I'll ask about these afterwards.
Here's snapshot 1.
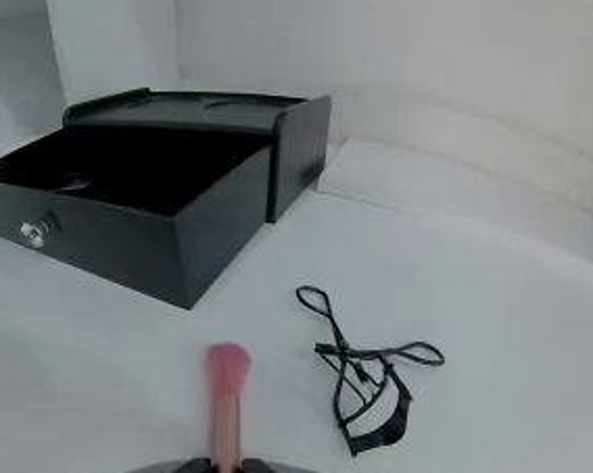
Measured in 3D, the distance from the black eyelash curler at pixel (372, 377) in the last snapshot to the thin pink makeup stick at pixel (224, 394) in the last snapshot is 0.070 m.
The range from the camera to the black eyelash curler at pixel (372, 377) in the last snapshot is 0.139 m.
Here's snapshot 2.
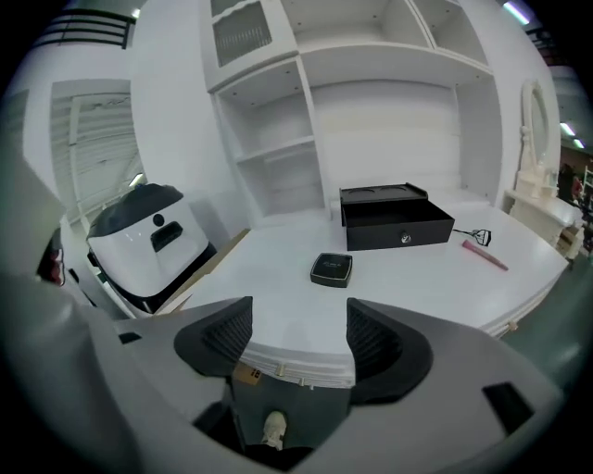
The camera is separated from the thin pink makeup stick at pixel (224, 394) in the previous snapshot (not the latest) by 0.116 m.
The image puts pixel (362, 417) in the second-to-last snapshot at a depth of 0.121 m.
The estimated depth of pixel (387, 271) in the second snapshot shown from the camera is 0.215 m.
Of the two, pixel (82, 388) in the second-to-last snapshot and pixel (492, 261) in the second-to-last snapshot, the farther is pixel (492, 261) in the second-to-last snapshot.
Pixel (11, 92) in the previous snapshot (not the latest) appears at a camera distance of 0.424 m.
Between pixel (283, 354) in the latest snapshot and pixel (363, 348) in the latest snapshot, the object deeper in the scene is pixel (283, 354) in the latest snapshot.
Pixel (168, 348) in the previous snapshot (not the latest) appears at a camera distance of 0.138 m.
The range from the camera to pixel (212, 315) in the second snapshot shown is 0.057 m.
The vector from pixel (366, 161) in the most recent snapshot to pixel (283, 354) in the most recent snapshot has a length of 0.665 m.
